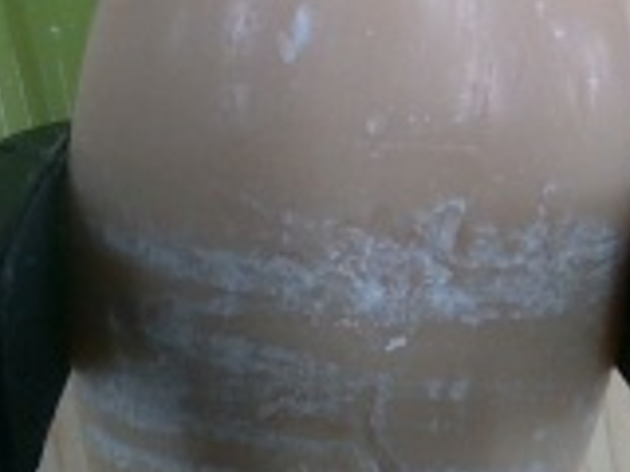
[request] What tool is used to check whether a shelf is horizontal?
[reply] A spirit level
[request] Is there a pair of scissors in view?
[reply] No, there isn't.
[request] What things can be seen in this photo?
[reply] A smooth tan object with whitish streaks, dark gripper fingers on either side, and a green surface in the upper left corner.
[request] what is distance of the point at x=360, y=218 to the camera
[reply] 6.5 centimetres
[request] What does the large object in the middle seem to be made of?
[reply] It seems to be a smooth, slightly shiny plastic or waxy material, though it is hard to be sure.
